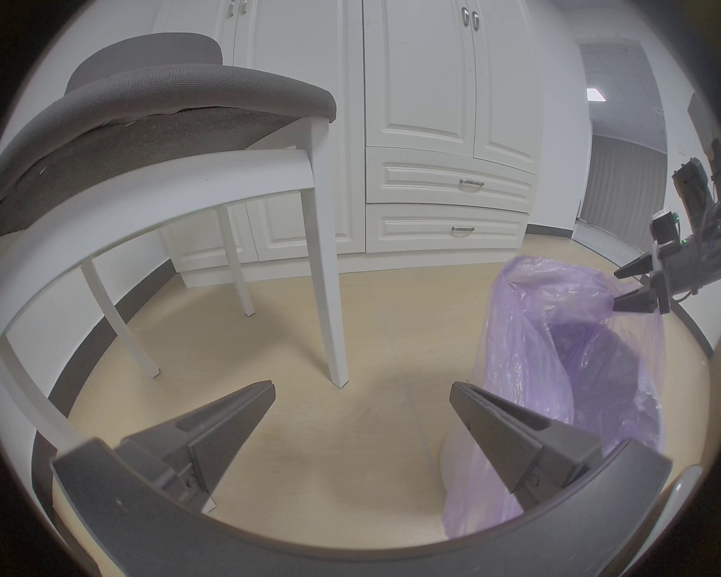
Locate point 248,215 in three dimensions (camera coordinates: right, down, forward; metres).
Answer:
(-0.374, -0.252, 0.577)

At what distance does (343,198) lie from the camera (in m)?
0.598

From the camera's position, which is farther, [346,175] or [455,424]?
[346,175]

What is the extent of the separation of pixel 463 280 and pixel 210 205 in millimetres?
785

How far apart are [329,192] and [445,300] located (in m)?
0.533

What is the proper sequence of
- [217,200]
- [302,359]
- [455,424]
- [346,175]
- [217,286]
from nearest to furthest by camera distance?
[217,200] < [455,424] < [302,359] < [346,175] < [217,286]

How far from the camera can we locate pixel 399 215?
0.656 m

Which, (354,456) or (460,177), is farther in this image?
(460,177)

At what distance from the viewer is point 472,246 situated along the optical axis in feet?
2.498

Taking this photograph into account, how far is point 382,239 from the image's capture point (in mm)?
700

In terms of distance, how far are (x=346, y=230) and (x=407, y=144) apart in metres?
0.353

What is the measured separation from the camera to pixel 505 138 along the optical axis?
0.517 metres

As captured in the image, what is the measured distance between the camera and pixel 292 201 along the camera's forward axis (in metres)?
0.581

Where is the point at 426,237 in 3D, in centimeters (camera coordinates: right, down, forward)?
(25.8, -20.4, 71.7)

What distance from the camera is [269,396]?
0.279ft

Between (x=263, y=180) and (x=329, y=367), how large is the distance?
0.307 m

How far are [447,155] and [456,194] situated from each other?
145 mm

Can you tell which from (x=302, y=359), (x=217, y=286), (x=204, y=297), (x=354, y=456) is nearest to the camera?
(x=354, y=456)

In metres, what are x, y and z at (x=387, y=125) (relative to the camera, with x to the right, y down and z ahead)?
(0.087, -0.507, 0.486)

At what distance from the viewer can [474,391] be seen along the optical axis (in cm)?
7.7

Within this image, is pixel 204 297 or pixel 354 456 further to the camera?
pixel 204 297

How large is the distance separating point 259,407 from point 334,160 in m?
0.644

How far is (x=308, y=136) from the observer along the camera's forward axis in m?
0.148
